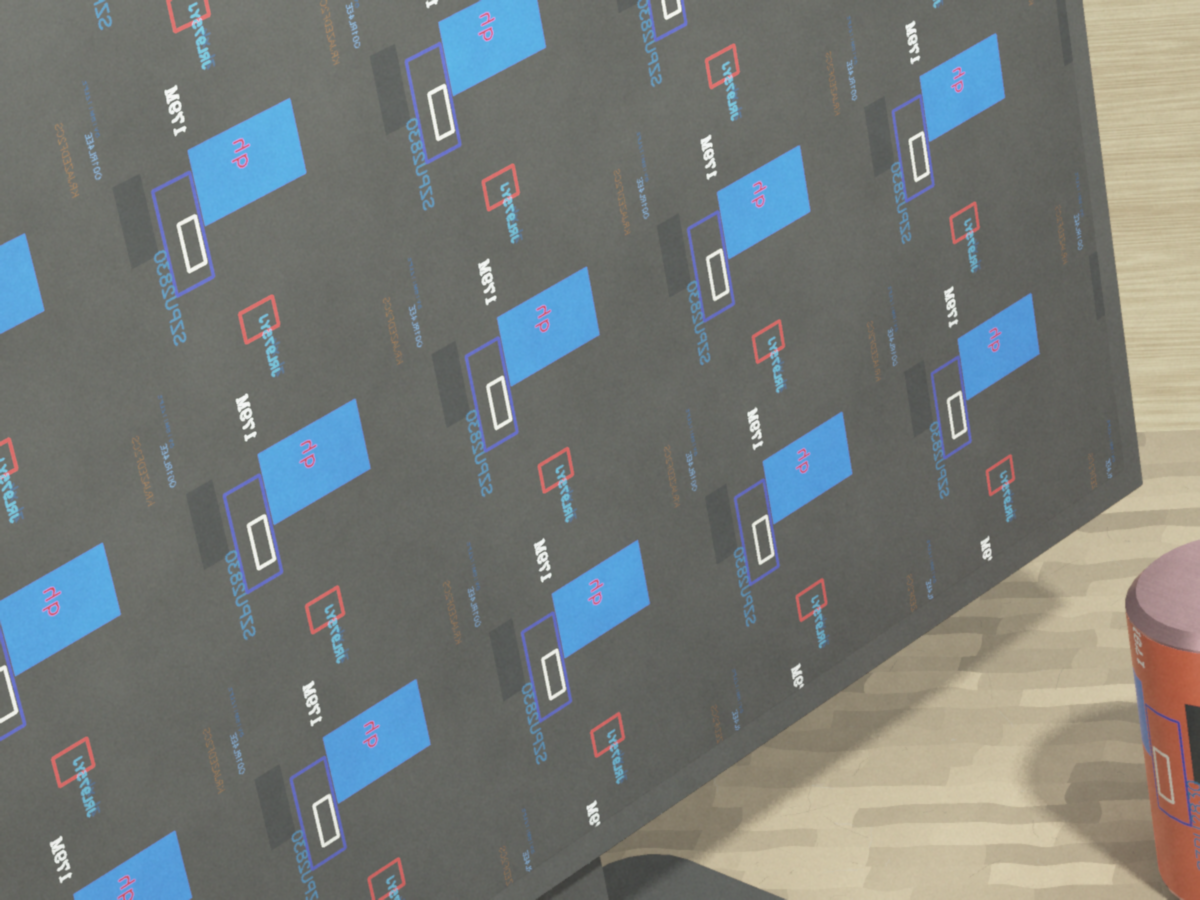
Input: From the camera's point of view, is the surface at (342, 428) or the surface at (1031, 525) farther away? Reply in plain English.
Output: The surface at (1031, 525) is the more distant one.
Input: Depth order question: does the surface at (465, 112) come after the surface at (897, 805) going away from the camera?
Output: Nope
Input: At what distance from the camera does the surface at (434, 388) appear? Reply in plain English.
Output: The camera is 4.1 feet from the surface at (434, 388).
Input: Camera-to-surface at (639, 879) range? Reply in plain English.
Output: It's 4.8 feet away.
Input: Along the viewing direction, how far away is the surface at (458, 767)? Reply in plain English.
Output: I'd estimate 4.3 feet.
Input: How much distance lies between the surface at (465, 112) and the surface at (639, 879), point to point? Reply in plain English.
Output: Straight line: 1.1 feet.
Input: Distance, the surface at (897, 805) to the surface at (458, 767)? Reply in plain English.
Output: Roughly 0.8 feet in a straight line.
